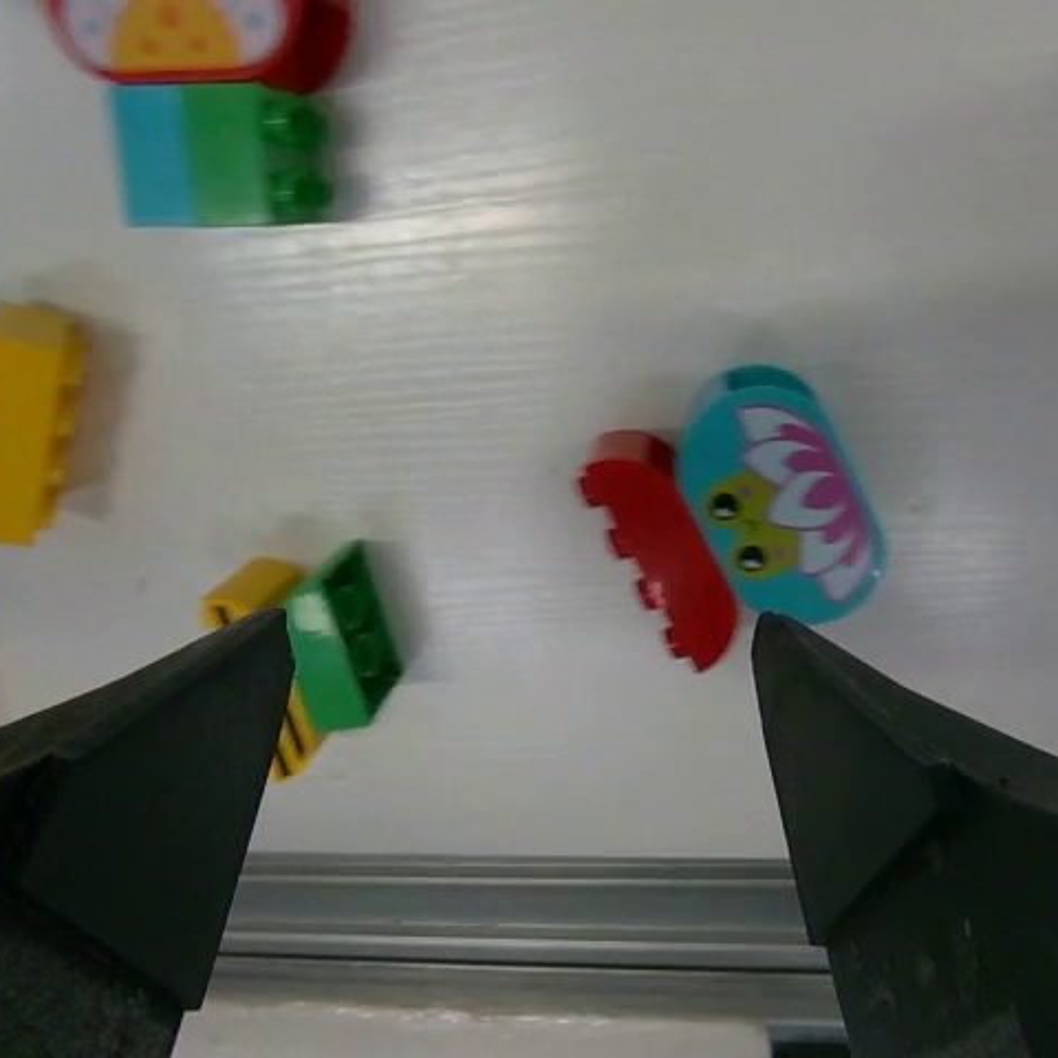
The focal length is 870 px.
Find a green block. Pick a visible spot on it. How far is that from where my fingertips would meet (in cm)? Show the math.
Where the fingertips would meet: at (518, 634), depth ≈ 14.9 cm
Green block: at (344, 649), depth ≈ 24.4 cm
Ahead = object depth - fingertip depth = 24.4 - 14.9 = 9.5 cm
Right of the fingertips ≈ -5.3 cm
Down from the fingertips ≈ 1.7 cm
Straight-line distance = √(ahead² + right² + down²) = √(9.5² + (-5.3)² + 1.7²) = 11.0 cm
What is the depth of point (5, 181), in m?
0.246
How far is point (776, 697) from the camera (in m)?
0.135
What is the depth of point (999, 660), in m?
0.245
